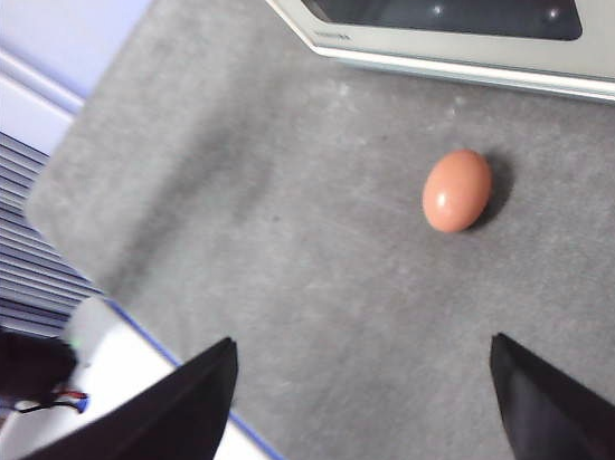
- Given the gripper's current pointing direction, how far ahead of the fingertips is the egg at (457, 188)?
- Close to 0.215 metres.
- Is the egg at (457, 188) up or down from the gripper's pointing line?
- You'd move down.
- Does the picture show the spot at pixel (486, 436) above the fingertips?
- No.
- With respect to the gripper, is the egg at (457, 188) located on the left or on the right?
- Confirmed: right.
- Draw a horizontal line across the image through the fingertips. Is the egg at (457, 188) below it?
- No.
